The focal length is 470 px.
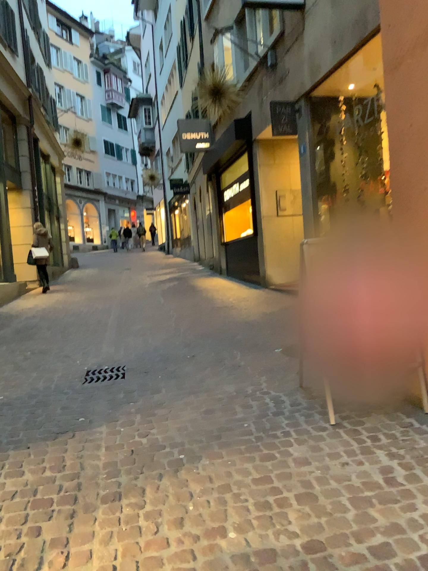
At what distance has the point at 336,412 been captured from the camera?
3.04 metres

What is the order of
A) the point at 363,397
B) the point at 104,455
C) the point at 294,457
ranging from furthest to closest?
the point at 363,397 → the point at 104,455 → the point at 294,457

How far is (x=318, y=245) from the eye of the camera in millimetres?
3053

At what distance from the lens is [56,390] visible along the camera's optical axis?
3816 millimetres

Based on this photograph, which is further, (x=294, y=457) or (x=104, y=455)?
(x=104, y=455)

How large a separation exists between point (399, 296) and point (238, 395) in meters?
1.33

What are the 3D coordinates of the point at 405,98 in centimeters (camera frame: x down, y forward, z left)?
(-113, 296, -121)

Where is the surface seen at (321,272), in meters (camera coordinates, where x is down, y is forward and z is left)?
(-0.05, 3.07, -0.70)

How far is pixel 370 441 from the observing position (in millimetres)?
2613

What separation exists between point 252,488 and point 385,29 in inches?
112

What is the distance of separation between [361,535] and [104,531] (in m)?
1.06

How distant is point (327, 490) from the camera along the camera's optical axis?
2.18 m

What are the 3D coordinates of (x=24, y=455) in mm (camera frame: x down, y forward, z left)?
(1015, 2734, 1089)

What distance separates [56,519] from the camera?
2113 mm

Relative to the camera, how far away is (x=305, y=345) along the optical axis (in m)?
4.61

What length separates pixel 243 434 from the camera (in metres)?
2.82

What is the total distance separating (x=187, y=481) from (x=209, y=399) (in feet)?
3.62

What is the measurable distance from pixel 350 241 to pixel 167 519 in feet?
6.41

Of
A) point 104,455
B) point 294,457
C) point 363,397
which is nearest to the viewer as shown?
point 294,457

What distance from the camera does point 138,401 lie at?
349 centimetres

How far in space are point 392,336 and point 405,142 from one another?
1233mm
